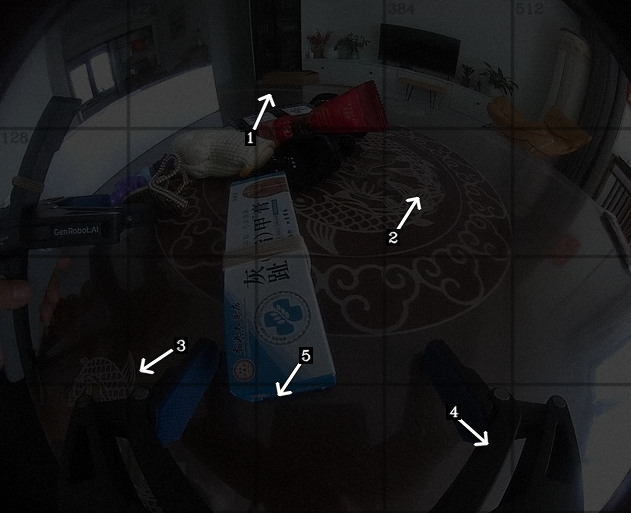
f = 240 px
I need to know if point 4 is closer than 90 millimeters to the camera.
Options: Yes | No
Yes

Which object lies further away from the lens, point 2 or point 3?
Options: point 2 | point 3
point 2

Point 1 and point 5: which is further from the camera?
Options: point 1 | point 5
point 1

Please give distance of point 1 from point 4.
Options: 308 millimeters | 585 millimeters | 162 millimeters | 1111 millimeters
585 millimeters

